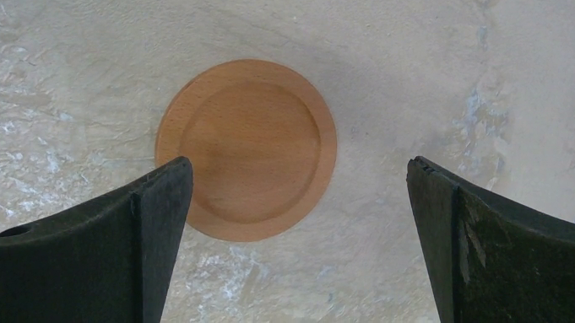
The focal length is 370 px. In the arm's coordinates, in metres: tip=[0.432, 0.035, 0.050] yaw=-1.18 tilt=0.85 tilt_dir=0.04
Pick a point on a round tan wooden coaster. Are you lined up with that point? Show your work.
Round tan wooden coaster: pixel (247, 122)
Where the gripper would land if it went straight down: (271, 148)
Error right in the image ≈ -0.012 m
Error up in the image ≈ 0.013 m
Image right, in the arm's axes = (cos(yaw), sin(yaw)) = (cos(-1.18), sin(-1.18)) = (0.381, -0.925)
Image up, in the arm's axes = (-sin(yaw), cos(yaw)) = (0.925, 0.381)
Move = error right * image right + error up * image up = -0.012 * (0.381, -0.925) + 0.013 * (0.925, 0.381) = (0.007, 0.016) m
Target = tip + move = (0.432, 0.035) + (0.007, 0.016) = (0.439, 0.051) m
Distance to move = sqrt(0.007^2 + 0.016^2) = 0.017 m
Lined up (within 0.02 m)? 0.017 < 0.02, so yes
